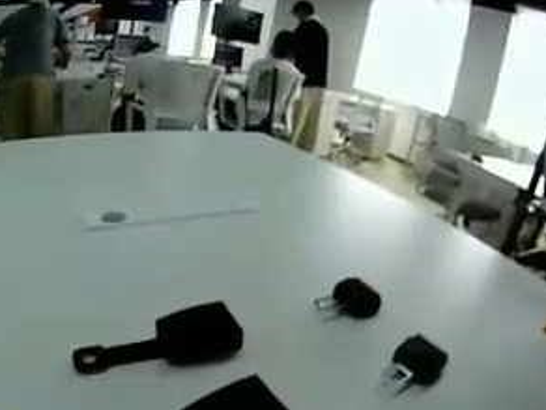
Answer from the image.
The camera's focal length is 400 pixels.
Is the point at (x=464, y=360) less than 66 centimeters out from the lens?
Yep.
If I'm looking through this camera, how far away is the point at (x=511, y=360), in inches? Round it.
Roughly 16 inches.
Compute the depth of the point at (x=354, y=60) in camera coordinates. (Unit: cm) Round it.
Close to 574 centimeters.
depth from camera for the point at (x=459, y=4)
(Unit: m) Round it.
Roughly 4.36 meters.
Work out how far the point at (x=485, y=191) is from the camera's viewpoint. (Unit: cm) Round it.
The point at (x=485, y=191) sits about 221 centimeters away.
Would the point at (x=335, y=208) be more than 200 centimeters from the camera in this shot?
Nope.
